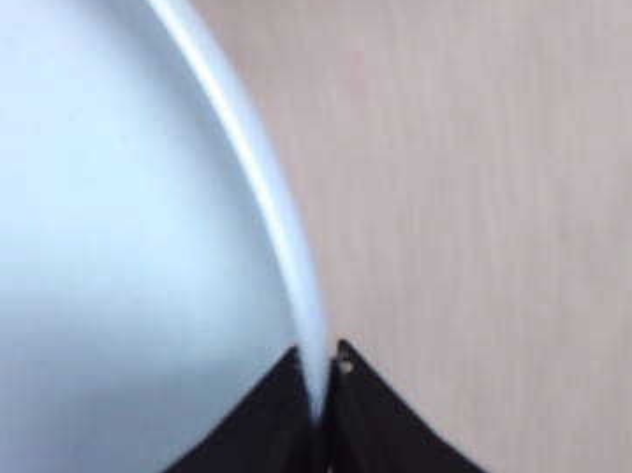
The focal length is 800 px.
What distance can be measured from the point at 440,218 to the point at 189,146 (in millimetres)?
262

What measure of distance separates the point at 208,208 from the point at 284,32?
14.11 inches

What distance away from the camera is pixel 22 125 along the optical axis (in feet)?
0.494

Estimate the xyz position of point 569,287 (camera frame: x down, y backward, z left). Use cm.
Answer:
(2.3, -35.5, -11.2)

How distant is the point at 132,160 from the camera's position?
14.4cm

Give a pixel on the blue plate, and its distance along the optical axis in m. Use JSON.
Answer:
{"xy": [9, 189], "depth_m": 0.156}

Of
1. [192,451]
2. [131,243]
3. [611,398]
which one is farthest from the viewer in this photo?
[611,398]

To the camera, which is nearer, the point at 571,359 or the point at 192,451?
the point at 192,451

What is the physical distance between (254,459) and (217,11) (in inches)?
17.53

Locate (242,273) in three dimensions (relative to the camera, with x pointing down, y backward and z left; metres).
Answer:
(0.007, -0.141, 0.013)

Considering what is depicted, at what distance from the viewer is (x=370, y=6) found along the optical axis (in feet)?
1.562

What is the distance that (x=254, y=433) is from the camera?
99 mm

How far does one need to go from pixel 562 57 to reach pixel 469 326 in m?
0.168

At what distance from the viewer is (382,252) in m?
0.384

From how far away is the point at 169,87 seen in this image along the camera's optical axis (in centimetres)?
13.7

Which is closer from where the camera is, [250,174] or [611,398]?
[250,174]

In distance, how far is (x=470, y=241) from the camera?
1.239 ft

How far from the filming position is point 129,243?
0.149m
